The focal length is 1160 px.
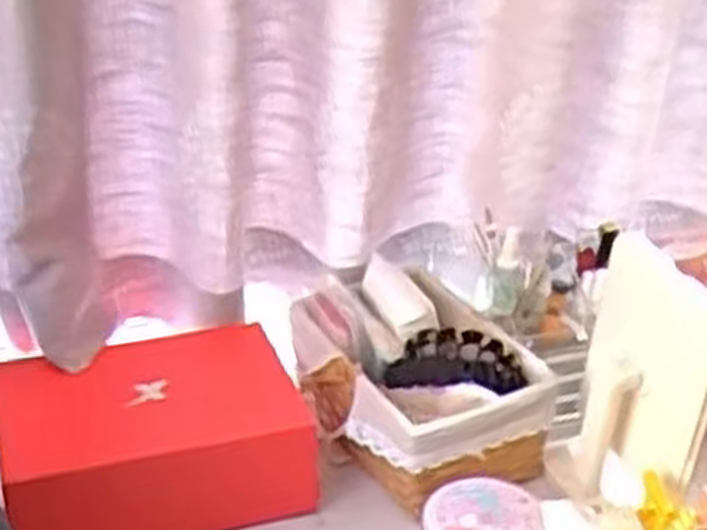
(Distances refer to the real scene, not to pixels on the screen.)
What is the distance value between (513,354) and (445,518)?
21.3cm

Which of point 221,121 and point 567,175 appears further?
point 567,175

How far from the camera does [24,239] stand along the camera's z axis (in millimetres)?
1211

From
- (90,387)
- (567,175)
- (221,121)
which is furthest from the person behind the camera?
(567,175)

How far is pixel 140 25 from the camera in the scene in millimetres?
1208

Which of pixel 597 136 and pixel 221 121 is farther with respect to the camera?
pixel 597 136

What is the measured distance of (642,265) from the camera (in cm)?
127.8

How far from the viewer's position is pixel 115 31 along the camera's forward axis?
3.943ft

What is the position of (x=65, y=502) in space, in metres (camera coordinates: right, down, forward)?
(-0.292, 0.241, 1.159)

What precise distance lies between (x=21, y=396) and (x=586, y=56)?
2.491 feet

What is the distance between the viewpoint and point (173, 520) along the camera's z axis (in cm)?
120.0

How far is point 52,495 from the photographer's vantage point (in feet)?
3.786

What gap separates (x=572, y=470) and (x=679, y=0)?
1.950 feet

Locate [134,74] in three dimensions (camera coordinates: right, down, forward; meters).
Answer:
(-0.231, -0.201, 1.233)

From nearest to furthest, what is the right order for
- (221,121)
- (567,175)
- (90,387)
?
(221,121)
(90,387)
(567,175)

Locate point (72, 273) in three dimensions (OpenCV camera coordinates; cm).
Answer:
(-30.3, 0.9, 125.1)

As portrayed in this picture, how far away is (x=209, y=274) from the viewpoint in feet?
4.348

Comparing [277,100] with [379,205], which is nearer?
[277,100]

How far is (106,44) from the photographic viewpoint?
120.7 centimetres

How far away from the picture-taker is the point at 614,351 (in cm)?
130.3

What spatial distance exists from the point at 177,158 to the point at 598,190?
1.832ft

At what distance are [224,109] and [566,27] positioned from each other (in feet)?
1.302

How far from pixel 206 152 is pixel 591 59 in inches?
18.02
